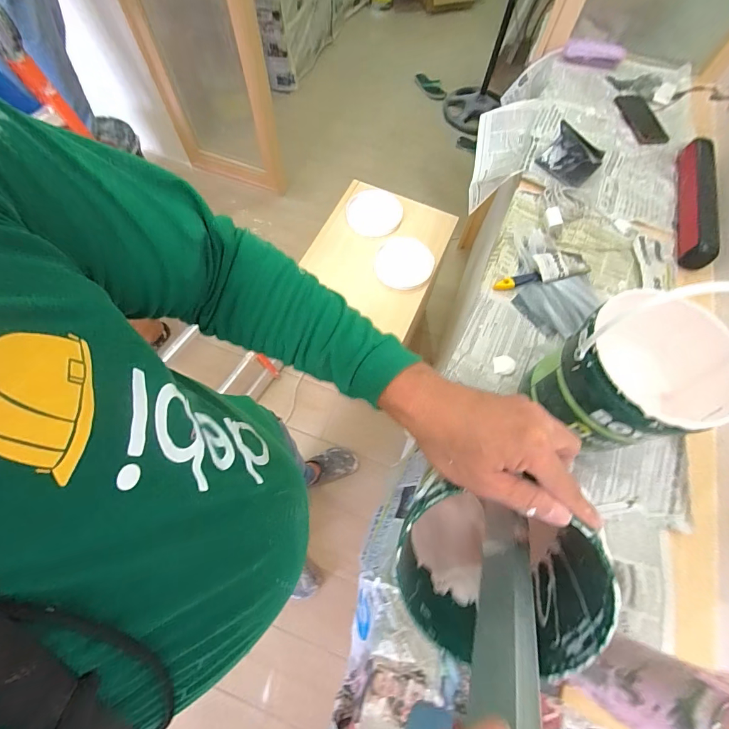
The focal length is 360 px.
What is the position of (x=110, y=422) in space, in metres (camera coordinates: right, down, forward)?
(-0.124, 0.028, 0.177)

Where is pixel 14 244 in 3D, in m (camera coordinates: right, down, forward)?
(-0.150, -0.051, 0.155)

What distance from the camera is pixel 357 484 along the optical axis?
4.546 ft

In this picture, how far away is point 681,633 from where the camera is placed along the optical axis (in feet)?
1.613

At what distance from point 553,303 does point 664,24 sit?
130.8cm

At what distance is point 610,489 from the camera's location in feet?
1.782

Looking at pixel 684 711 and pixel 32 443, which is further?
pixel 684 711

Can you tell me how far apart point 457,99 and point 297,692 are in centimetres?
312.6

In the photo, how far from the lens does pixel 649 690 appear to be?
0.323 m

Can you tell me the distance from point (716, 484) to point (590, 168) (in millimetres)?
683

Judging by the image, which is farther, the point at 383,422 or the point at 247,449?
the point at 383,422

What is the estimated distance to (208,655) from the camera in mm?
269

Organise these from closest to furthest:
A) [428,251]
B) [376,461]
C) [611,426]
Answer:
[611,426] → [428,251] → [376,461]

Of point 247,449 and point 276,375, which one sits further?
point 276,375

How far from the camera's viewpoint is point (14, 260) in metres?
0.153

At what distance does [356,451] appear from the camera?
4.600 feet

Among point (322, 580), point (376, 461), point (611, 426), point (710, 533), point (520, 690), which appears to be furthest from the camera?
point (376, 461)

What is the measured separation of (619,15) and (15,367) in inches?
68.24

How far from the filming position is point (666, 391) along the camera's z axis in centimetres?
49.0

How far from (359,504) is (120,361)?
4.197 ft

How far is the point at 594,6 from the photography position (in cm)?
115.7

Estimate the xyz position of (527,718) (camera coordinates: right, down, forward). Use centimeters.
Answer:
(9.3, 20.1, 20.6)

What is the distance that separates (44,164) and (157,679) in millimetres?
311
